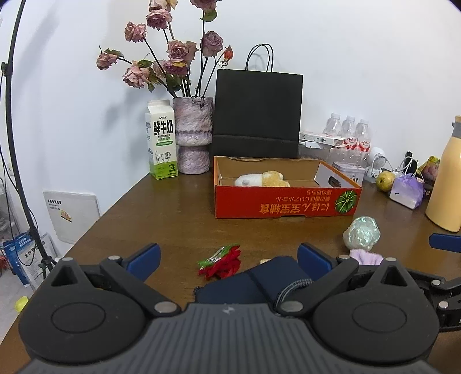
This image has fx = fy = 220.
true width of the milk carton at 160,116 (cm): 8.1
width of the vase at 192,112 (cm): 10.9
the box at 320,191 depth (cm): 41.2
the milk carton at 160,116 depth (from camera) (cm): 56.2
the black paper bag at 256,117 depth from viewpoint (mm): 597
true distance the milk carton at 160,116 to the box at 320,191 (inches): 18.2
